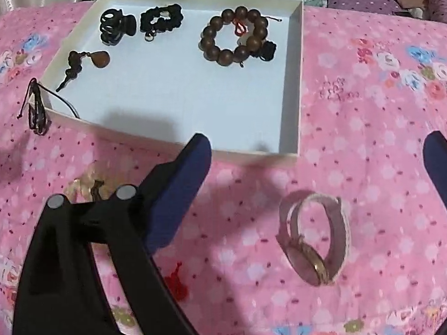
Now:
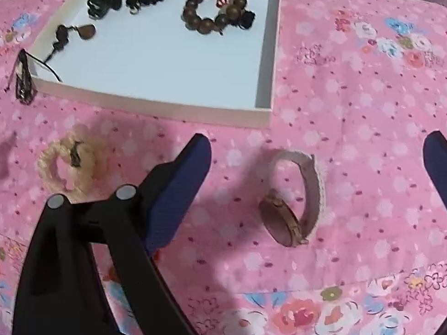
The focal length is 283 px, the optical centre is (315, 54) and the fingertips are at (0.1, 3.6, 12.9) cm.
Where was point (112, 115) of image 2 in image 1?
[132, 152]
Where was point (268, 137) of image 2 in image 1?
[293, 178]
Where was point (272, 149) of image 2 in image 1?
[298, 190]
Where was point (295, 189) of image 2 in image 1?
[320, 230]
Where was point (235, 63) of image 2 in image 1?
[257, 98]
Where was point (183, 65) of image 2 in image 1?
[204, 100]
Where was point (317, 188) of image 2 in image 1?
[343, 230]
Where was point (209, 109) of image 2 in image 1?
[234, 152]
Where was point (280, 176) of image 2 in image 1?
[305, 217]
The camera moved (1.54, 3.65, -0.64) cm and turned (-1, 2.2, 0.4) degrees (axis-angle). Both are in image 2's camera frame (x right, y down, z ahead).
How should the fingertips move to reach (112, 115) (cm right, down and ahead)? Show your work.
In image 1: (132, 152)
Lens distortion: too large to triangulate
Depth by eye ≈ 24.3 cm
Right of the camera ≈ -21.9 cm
Down from the camera ≈ 6.6 cm
From the fingertips = (right, down, depth) - fingertips = (-21.9, 6.6, 24.3) - (0.1, 3.6, 12.9) = (-22.0, 3.0, 11.4) cm
Between the fingers? no
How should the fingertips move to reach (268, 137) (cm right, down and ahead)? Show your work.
In image 1: (293, 178)
Lens distortion: too large to triangulate
Depth by eye ≈ 26.8 cm
Right of the camera ≈ -4.7 cm
Down from the camera ≈ 8.3 cm
From the fingertips = (right, down, depth) - fingertips = (-4.7, 8.3, 26.8) - (0.1, 3.6, 12.9) = (-4.8, 4.7, 13.9) cm
Between the fingers? no
